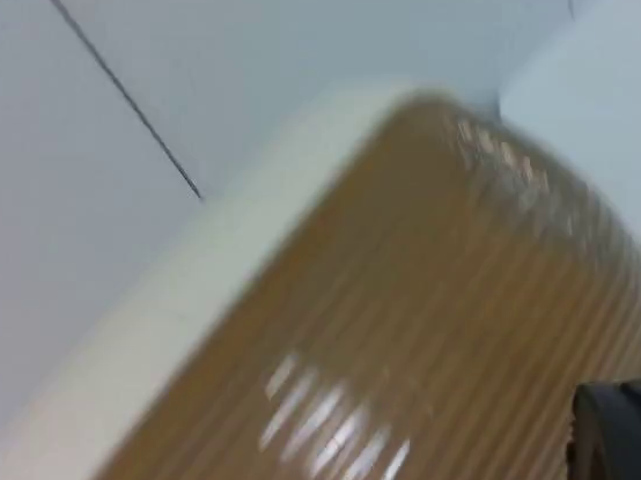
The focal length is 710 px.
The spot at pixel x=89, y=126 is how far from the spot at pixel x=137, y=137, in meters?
0.032m.
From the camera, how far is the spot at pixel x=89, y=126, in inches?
17.2in.
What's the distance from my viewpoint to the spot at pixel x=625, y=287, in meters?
0.338m.
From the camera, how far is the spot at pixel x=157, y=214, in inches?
19.5in.
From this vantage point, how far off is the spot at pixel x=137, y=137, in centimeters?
45.9cm.
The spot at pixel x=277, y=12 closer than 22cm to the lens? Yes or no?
No.
